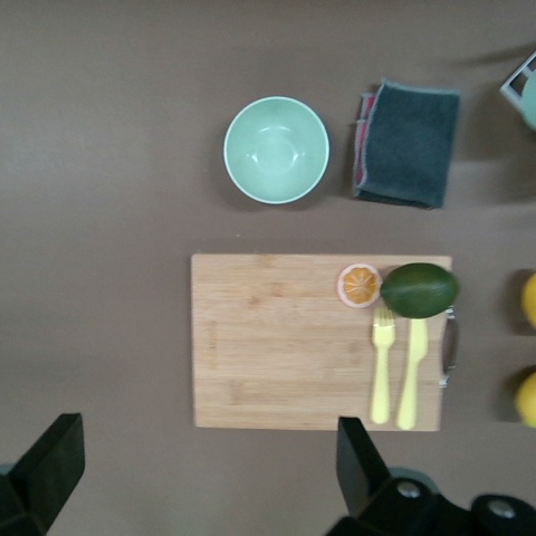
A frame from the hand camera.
<question>Does a 22cm opening suffice to grasp the green bowl near (x=276, y=150) across its width? Yes or no?</question>
<answer>Yes</answer>
<question>Give me the range from the camera to the orange slice near (x=360, y=279). Use cm. Number only.</question>
<answer>54.6</answer>
<question>How far is the green bowl near (x=276, y=150) from me, looking through this camera (cm)? Number only.</question>
<answer>53.6</answer>
